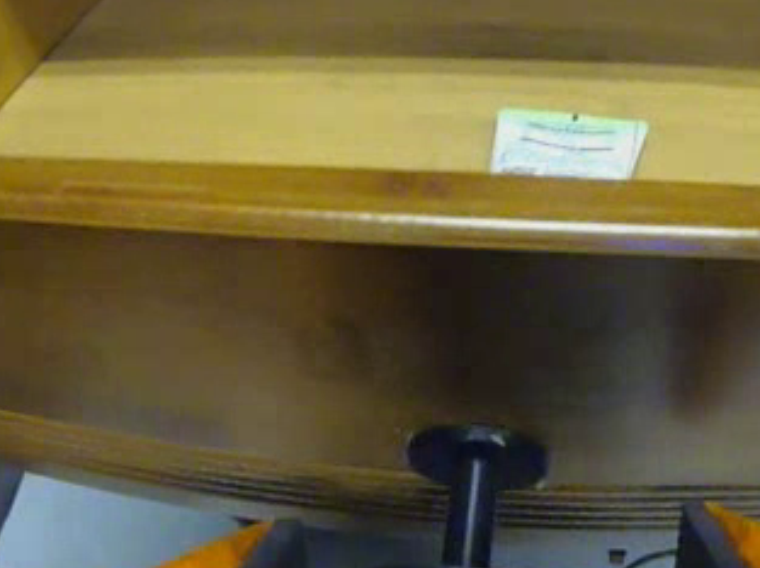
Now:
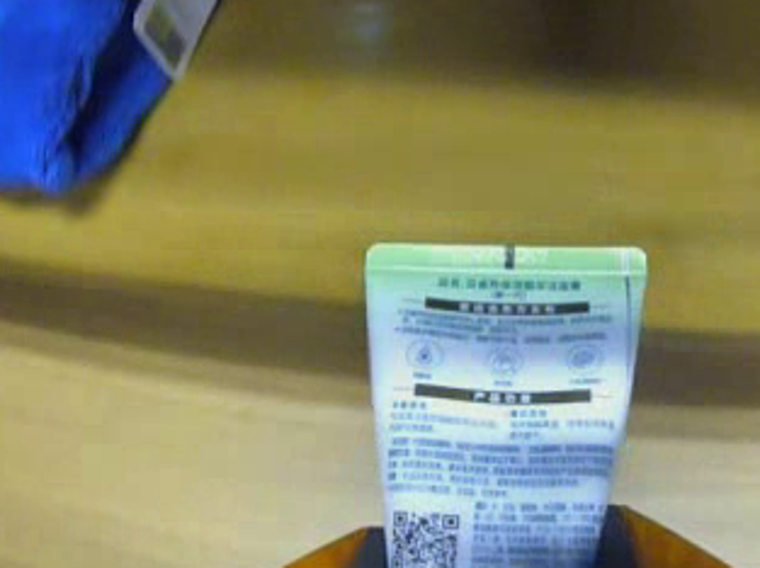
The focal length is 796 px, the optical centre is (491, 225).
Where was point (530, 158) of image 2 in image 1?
out of view
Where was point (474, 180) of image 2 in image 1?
out of view
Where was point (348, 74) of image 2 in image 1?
out of view
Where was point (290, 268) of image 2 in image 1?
out of view
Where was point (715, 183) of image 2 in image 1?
out of view
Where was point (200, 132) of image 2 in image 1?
out of view
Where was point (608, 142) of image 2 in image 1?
out of view
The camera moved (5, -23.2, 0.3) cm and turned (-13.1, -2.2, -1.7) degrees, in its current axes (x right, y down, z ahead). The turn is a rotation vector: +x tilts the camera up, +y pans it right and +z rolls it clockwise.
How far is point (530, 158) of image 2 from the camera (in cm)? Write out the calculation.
Same point in image 1: out of view, so can't triangulate
Depth by eye: about 23.0 cm
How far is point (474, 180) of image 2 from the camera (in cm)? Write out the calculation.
Same point in image 1: out of view, so can't triangulate
Depth by eye: about 22.6 cm
